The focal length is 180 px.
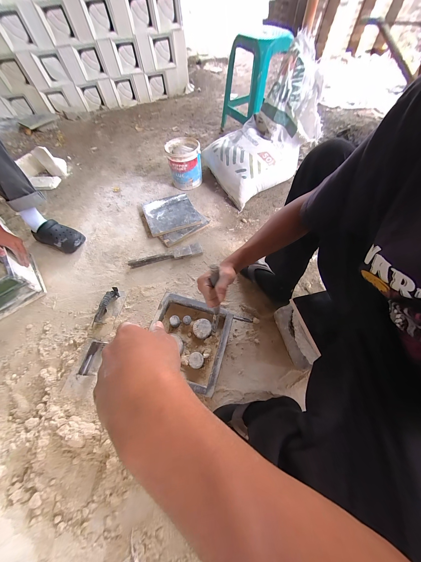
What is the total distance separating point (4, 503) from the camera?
46.2 centimetres

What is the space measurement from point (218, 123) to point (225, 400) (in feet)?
6.258

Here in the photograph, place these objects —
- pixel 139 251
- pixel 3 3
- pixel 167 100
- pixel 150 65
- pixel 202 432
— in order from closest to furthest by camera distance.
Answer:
pixel 202 432
pixel 139 251
pixel 3 3
pixel 150 65
pixel 167 100

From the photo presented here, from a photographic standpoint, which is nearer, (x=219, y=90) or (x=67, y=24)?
(x=67, y=24)

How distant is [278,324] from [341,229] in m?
0.420

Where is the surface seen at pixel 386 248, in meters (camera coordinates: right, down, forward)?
(0.200, -0.037, 0.211)

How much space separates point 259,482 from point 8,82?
227.1cm

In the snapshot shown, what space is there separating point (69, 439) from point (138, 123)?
1798 mm

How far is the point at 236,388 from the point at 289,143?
1159 millimetres

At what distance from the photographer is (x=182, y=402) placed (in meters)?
0.120

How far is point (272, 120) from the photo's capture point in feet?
2.836

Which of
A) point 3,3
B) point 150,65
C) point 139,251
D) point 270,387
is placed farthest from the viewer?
point 150,65

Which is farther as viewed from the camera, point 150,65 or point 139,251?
point 150,65

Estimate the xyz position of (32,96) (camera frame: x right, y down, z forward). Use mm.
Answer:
(-1260, -1305, 1313)

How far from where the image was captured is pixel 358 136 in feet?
4.603

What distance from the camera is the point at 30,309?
0.697m

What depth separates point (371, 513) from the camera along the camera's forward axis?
0.579ft

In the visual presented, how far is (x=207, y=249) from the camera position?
33.54 inches

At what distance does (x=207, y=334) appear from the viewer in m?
0.561

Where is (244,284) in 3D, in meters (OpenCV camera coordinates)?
(0.142, 0.016, 0.767)

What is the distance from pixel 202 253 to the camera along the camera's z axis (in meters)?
0.835

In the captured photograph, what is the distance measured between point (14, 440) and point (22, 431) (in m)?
0.021

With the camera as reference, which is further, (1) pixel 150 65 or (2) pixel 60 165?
(1) pixel 150 65
